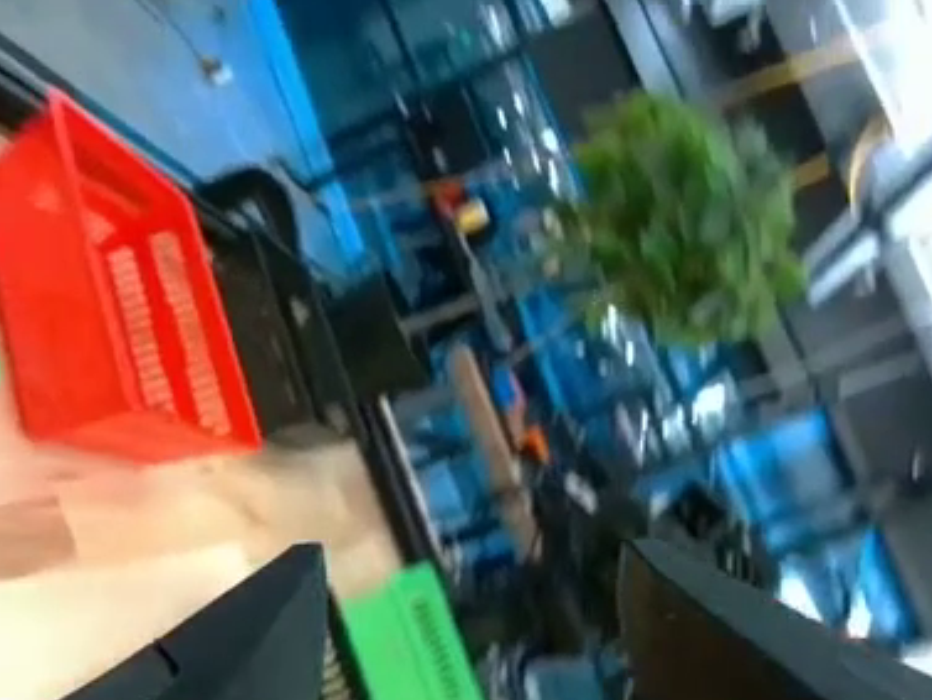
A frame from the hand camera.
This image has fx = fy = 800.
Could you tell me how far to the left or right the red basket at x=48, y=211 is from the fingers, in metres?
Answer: left: 0.15 m
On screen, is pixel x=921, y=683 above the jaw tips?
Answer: no
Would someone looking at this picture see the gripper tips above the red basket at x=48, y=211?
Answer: no
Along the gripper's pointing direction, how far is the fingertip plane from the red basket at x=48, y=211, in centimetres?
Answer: approx. 24 cm
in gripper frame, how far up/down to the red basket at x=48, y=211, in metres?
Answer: up: 0.03 m
